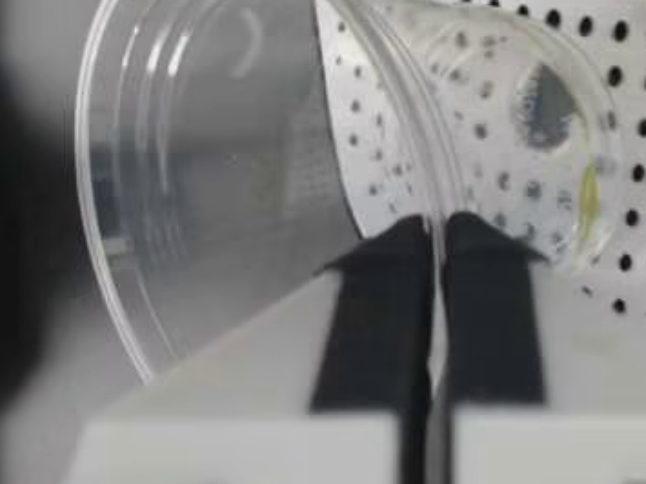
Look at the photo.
Operator: Is distance camera to the point at (13, 62) smaller than 40 cm?
Robot: No
Operator: Is distance camera to the point at (619, 60) smaller than 50 cm?
Robot: Yes
Operator: Is distance camera to the point at (59, 15) smaller than 21 cm?
Robot: No
Operator: Is distance camera to the point at (62, 279) smaller than 30 cm?
Robot: No
